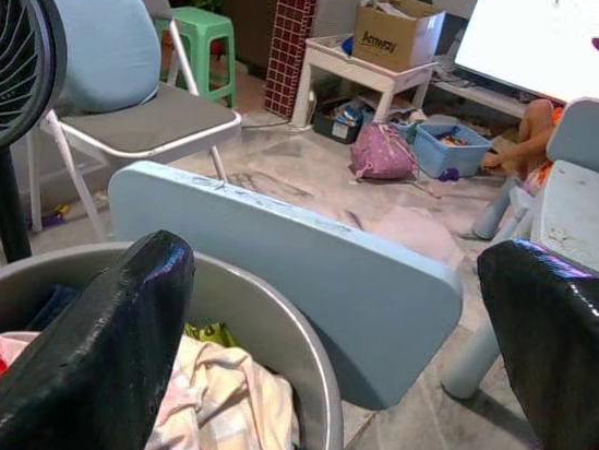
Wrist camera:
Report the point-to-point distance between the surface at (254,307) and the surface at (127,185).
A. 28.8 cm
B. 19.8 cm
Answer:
B. 19.8 cm
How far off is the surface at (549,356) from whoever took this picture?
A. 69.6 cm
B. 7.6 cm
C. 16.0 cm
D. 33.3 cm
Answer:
B. 7.6 cm
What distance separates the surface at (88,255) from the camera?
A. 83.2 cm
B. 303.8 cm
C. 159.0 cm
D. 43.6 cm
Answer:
D. 43.6 cm
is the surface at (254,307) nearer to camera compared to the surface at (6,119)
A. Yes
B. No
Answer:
A. Yes
